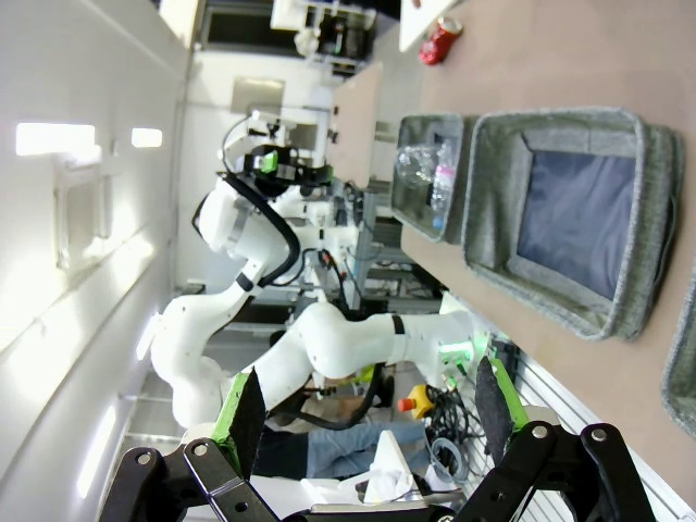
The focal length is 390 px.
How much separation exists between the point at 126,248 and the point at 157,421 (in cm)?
166.8

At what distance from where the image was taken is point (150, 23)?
10.875 ft

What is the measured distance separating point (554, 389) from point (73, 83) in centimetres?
308.7

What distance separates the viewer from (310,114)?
5.49m

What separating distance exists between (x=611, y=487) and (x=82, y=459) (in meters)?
3.22

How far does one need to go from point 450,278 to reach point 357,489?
70.9 cm

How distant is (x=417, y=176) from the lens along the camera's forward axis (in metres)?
0.82

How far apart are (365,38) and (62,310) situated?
14.997ft

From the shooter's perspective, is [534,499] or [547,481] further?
[534,499]

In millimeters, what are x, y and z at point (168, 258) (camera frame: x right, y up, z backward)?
(-2333, 160, -4893)

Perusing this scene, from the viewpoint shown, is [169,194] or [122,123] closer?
[122,123]

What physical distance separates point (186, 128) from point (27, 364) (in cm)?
437.2

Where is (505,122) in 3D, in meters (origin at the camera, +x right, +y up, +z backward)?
(0.213, 0.198, -0.479)

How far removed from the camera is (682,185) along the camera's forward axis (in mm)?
271

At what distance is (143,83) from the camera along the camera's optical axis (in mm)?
3435

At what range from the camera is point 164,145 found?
4.47 metres

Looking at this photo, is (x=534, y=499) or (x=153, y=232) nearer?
(x=534, y=499)

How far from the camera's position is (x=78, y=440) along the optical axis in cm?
223.8

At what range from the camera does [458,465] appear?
88.4 cm

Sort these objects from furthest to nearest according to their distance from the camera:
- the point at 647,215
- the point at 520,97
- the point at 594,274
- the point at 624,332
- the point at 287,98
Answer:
the point at 287,98 > the point at 520,97 > the point at 594,274 > the point at 624,332 > the point at 647,215

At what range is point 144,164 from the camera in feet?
12.41

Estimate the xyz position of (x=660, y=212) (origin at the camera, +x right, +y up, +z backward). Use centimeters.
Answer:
(28.2, 5.2, -27.4)

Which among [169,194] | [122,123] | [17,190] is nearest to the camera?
[17,190]
